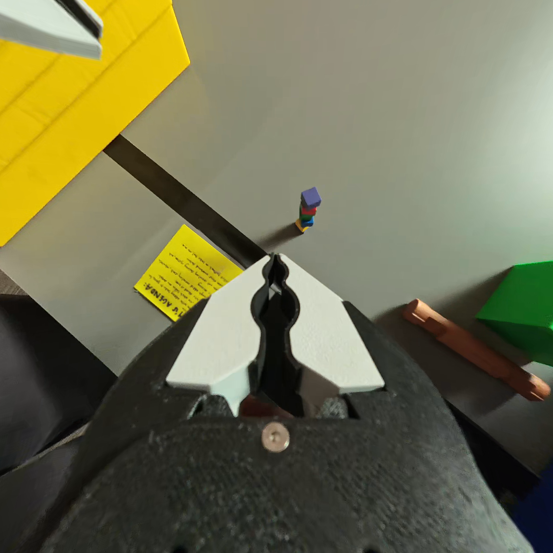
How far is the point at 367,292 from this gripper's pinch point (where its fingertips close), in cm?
10.8

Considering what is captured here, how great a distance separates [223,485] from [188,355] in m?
0.036

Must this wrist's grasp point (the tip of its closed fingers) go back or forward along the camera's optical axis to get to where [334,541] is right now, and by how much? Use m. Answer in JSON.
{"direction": "back", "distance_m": 0.115}

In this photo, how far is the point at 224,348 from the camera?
0.244 feet

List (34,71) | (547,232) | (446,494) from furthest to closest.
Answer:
(547,232) > (34,71) > (446,494)

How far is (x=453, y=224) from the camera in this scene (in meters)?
0.213

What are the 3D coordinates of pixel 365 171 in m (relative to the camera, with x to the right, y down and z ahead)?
(0.084, -0.100, 0.221)

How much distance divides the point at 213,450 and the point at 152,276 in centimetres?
21.0

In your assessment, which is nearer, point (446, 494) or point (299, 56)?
point (446, 494)

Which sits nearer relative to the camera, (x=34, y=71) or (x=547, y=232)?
(x=34, y=71)

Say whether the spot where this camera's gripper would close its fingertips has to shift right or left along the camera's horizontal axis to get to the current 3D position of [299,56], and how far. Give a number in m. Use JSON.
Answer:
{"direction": "right", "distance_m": 0.023}

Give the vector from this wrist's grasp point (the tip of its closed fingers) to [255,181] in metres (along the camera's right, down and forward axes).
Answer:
(-0.021, -0.078, 0.073)

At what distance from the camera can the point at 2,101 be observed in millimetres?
154

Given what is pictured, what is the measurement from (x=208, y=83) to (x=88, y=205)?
17.3cm

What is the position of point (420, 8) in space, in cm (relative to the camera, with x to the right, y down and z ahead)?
(14.0, -26.2, 22.7)

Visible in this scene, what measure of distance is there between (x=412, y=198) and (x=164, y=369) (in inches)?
9.47

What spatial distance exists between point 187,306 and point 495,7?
1.349ft

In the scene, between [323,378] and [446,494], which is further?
[323,378]

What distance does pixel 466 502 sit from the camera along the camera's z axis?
4.2 centimetres

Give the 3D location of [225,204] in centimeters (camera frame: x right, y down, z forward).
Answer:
(-5.0, -7.1, 22.6)

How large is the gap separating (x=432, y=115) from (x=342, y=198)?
11.7cm

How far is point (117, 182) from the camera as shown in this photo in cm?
23.3

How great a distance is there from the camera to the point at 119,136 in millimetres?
235

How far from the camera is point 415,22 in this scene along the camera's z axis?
22.7 centimetres

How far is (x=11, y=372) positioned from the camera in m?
0.213

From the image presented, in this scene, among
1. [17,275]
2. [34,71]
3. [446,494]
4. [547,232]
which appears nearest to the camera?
[446,494]

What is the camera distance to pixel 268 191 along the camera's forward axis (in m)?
0.225
